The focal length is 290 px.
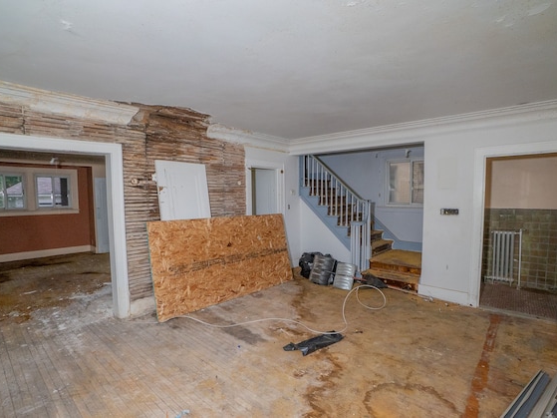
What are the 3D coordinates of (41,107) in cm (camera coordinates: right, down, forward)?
(-237, -102, 298)

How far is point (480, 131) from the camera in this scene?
362 centimetres

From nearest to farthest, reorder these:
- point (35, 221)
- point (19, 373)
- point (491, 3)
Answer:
point (491, 3)
point (19, 373)
point (35, 221)

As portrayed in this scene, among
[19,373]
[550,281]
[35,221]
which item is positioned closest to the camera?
[19,373]

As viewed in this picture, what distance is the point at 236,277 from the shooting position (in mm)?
4299

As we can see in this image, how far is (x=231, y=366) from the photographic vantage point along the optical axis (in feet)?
8.35

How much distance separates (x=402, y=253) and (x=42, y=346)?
5562 millimetres

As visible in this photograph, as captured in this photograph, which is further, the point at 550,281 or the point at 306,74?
the point at 550,281

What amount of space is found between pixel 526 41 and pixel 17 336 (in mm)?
5231

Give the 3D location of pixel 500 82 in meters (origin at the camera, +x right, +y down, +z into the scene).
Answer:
(1.98, -1.12, 2.47)

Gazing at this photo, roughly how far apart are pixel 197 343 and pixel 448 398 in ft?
7.40

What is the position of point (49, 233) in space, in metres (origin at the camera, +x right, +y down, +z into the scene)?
(-5.58, 0.61, 7.25)

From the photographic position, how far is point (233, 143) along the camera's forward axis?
15.4 ft

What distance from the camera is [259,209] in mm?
5900

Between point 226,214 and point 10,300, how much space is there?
3290 mm

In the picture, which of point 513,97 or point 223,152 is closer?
point 513,97

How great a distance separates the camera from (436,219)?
4019 millimetres

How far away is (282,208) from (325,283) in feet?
5.34

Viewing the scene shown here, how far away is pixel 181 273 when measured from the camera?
3.74 m

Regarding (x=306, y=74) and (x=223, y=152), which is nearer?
(x=306, y=74)

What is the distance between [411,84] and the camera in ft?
8.42

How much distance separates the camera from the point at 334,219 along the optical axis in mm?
5538

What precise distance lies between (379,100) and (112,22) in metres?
2.43
